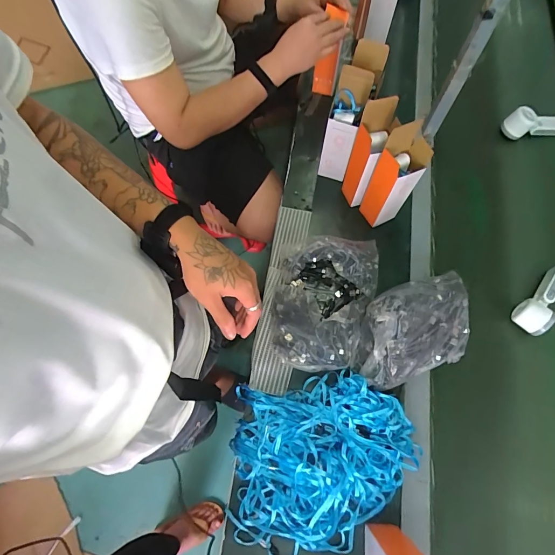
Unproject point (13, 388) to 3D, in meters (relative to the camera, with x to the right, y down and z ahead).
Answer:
(-0.174, 0.073, 0.229)

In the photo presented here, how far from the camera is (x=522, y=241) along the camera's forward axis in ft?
3.602

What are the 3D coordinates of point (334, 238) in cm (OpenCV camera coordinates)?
(12.3, -8.4, 74.8)

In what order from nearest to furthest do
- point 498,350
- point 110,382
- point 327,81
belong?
point 110,382, point 327,81, point 498,350

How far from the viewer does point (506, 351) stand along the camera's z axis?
1120 millimetres

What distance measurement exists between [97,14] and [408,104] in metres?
0.870

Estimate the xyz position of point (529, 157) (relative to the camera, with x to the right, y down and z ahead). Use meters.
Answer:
(0.743, -0.354, 1.024)

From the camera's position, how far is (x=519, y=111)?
896 mm

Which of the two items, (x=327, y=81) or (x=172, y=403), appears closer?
(x=172, y=403)

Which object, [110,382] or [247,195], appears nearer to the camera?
[110,382]

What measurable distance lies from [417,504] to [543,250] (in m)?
0.891

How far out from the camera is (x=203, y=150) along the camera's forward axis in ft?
3.299

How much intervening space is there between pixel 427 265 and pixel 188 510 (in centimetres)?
125.2

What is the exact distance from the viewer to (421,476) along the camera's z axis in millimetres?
656

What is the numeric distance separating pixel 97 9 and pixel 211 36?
0.350m

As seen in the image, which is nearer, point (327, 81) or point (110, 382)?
point (110, 382)

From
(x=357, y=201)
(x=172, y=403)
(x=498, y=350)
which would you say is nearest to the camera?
(x=172, y=403)

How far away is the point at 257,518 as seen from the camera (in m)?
0.608

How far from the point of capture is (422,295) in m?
0.624

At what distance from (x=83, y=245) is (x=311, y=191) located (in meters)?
0.636

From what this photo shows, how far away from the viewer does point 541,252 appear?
3.614 ft

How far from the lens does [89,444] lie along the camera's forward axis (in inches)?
14.47

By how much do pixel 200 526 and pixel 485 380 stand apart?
1.128 meters
